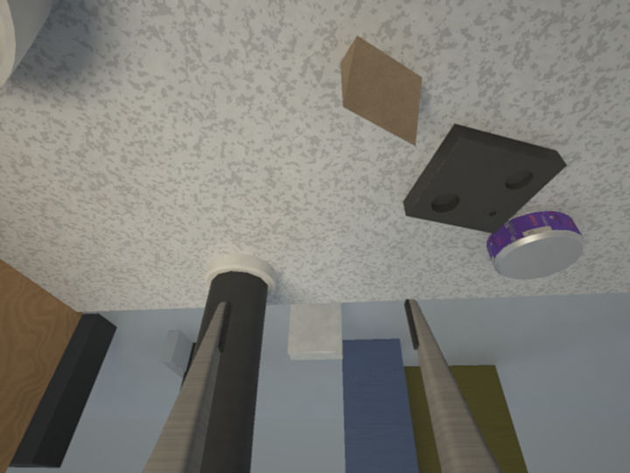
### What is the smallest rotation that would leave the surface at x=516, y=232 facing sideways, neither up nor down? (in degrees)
approximately 0°

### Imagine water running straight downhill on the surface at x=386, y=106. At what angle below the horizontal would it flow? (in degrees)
approximately 70°

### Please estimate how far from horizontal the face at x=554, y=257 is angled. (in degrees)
approximately 0°

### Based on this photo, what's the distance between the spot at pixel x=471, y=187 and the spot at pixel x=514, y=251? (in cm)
approximately 9.9 cm

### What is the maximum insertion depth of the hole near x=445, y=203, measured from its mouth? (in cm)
approximately 1.1 cm

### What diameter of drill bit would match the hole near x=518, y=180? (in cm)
approximately 2.1 cm

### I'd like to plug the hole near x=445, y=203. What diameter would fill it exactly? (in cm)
approximately 2.5 cm

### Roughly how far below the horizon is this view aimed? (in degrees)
approximately 39°

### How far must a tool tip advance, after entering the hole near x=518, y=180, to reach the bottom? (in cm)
approximately 0.7 cm

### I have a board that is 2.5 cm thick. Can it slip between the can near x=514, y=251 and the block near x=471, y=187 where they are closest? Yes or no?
no

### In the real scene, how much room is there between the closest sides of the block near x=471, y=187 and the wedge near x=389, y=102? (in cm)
approximately 4.8 cm

